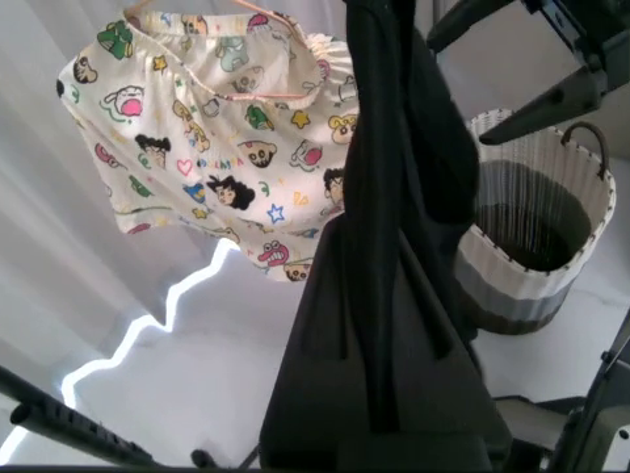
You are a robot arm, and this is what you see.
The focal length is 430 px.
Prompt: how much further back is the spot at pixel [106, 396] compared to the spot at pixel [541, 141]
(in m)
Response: ~0.241 m

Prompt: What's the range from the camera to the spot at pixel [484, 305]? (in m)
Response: ~1.051 m

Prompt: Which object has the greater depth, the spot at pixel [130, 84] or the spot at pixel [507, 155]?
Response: the spot at pixel [507, 155]

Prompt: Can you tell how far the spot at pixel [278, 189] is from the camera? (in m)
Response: ~0.574 m

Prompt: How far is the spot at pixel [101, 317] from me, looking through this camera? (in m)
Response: ~1.430 m

